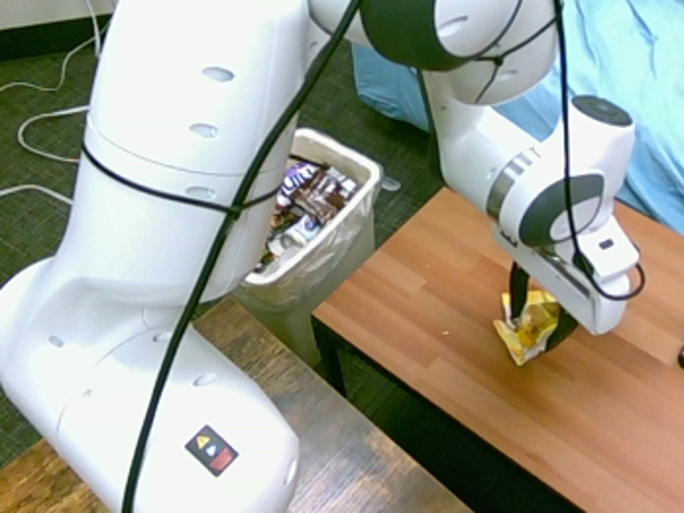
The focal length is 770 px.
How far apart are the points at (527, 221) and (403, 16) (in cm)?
39.2
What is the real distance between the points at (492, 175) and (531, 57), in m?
0.221
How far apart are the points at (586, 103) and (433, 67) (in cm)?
40.5
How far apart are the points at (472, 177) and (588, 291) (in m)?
0.207
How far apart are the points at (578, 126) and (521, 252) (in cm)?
23.3
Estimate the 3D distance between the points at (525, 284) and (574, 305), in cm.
10.3
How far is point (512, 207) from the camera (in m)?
0.749
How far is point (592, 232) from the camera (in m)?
0.846
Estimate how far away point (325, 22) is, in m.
0.440
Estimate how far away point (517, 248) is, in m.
0.954
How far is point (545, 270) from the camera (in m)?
0.920
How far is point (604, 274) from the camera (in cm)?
82.4
